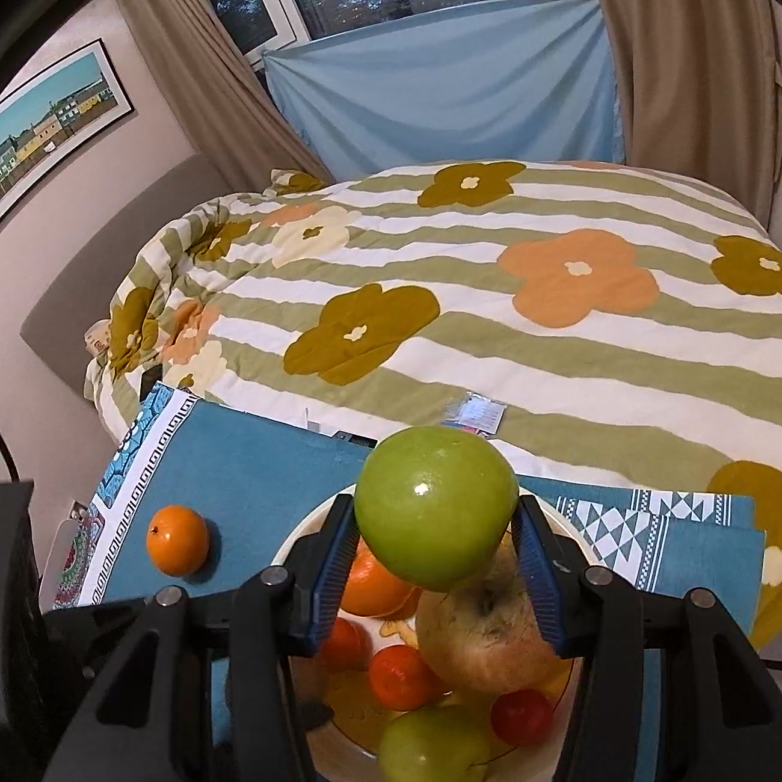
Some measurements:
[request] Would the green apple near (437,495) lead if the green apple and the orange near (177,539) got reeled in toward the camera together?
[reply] yes
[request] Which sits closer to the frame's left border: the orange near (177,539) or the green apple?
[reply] the orange
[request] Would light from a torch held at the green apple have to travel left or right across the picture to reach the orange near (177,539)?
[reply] left
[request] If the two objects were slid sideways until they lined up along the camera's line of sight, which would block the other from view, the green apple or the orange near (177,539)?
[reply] the green apple
